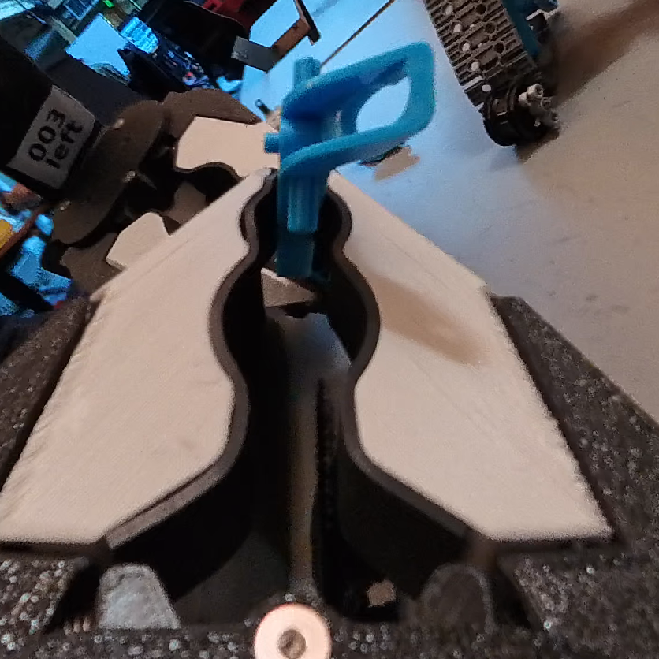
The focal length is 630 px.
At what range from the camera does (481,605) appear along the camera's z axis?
62 millimetres

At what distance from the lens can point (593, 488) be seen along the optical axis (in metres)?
0.073

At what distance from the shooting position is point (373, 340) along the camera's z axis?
89 millimetres

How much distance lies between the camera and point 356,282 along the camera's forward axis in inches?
3.89

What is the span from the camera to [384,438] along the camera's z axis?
0.076m
